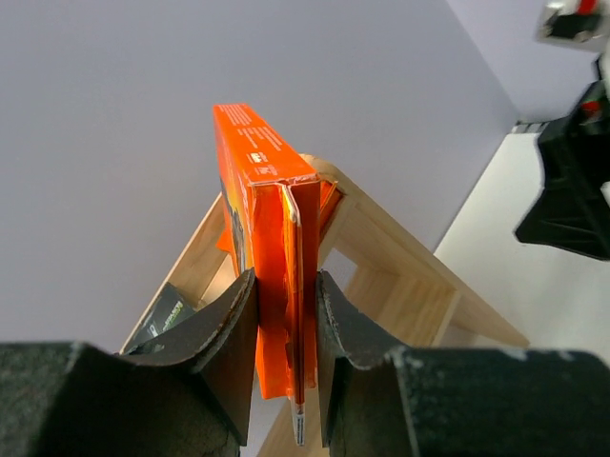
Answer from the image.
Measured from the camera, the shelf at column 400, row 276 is 55.7 centimeters away.
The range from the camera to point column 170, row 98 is 52.2 centimeters.
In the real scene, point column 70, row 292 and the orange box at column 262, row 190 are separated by 52.5 centimeters, point to point.
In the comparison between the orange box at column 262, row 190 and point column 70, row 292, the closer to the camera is the orange box at column 262, row 190.
